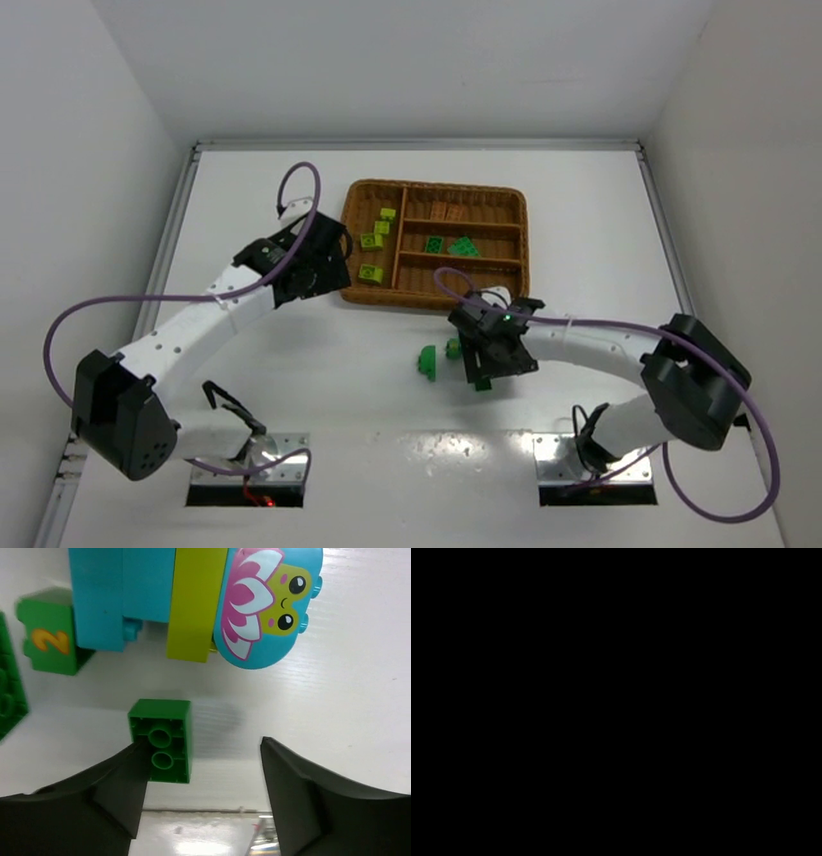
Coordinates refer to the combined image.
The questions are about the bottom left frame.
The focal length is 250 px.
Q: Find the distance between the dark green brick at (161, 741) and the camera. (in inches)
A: Roughly 5.6 inches
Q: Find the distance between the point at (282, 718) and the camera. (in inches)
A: Roughly 6.9 inches
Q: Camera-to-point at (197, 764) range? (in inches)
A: Roughly 7.7 inches
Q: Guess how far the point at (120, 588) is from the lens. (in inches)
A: Roughly 3.8 inches
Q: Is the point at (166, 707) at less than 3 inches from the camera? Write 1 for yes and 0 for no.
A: 0
